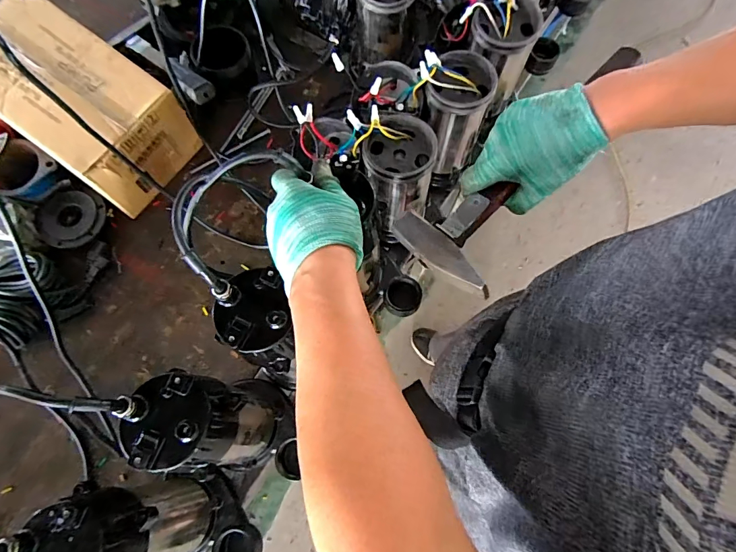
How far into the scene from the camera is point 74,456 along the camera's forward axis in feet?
1.815

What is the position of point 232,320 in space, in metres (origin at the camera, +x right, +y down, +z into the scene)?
(-0.129, 0.043, 0.379)

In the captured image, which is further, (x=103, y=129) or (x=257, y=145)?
(x=257, y=145)

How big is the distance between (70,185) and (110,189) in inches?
4.80

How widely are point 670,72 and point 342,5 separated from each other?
1.622 feet

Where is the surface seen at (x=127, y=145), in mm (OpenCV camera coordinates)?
(-332, -178, 562)

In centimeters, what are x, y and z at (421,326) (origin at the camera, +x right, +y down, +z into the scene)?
(18.6, 18.1, 140.9)

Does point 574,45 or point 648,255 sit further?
point 574,45

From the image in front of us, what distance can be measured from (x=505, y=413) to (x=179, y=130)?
61.6 cm

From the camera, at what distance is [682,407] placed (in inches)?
6.74

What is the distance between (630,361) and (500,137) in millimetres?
261

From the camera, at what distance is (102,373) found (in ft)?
1.951

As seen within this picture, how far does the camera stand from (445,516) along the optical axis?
0.201m

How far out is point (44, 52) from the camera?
59.2cm

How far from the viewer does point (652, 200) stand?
1467 mm

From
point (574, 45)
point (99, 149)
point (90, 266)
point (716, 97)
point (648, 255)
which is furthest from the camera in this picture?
point (574, 45)

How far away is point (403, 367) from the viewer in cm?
135.9

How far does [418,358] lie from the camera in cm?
137.5

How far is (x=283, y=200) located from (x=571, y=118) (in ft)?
0.896

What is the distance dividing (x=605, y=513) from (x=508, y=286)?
4.542 ft

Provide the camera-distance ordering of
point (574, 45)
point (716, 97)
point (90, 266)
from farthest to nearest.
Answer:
point (574, 45) → point (90, 266) → point (716, 97)

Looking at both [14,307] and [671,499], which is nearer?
[671,499]

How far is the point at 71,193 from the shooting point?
64.4 centimetres
